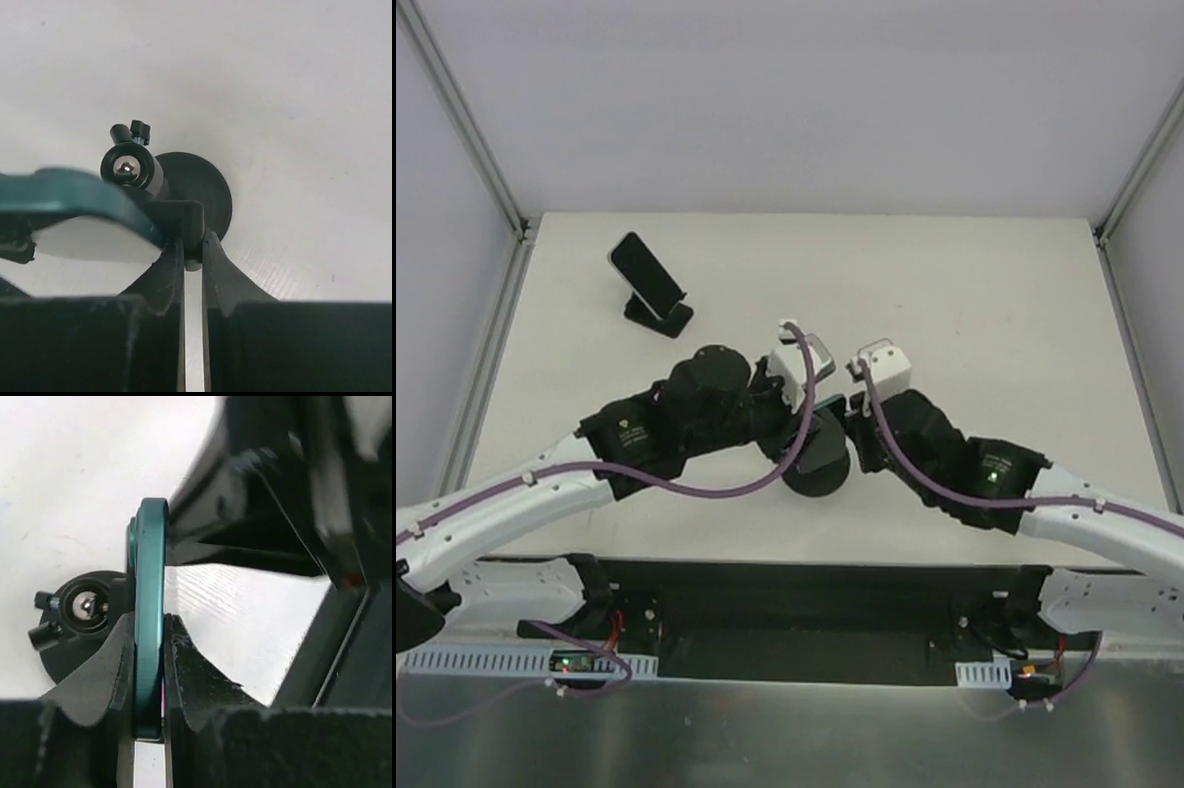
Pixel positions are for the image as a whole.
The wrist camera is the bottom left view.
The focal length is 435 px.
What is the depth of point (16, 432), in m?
0.422
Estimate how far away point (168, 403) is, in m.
0.429
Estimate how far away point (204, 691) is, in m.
0.082
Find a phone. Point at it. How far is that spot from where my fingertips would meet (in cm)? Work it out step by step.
Where the fingertips would meet: at (150, 624), depth ≈ 14.9 cm
Phone: at (152, 562), depth ≈ 12.2 cm
Ahead = object depth - fingertip depth = 12.2 - 14.9 = -2.7 cm
Right of the fingertips ≈ 0.1 cm
Down from the fingertips ≈ -2.0 cm
Total distance = sqrt(ahead^2 + right^2 + down^2) = sqrt((-2.7)^2 + 0.1^2 + (-2.0)^2) = 3.4 cm
